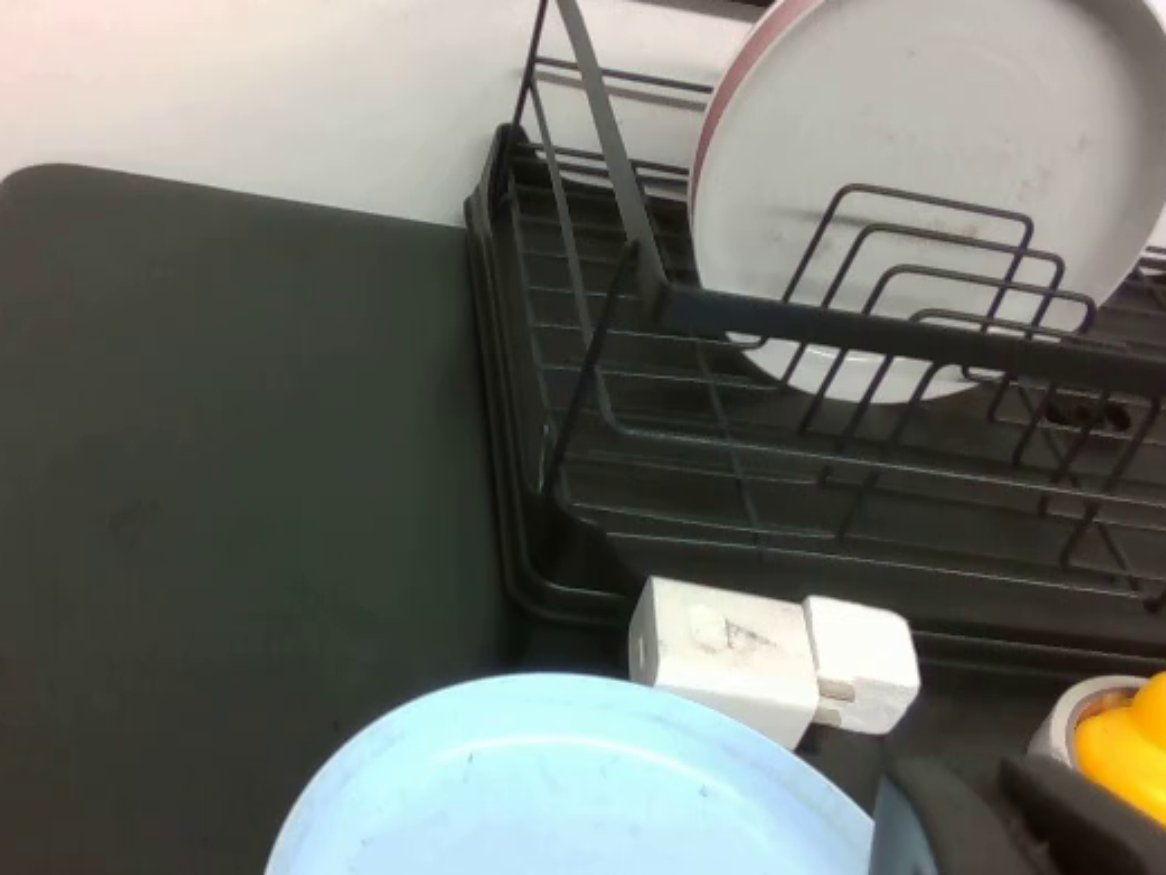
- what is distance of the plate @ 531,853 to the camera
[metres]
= 0.389
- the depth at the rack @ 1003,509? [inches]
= 21.6
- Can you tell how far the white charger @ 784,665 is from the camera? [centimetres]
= 43.4
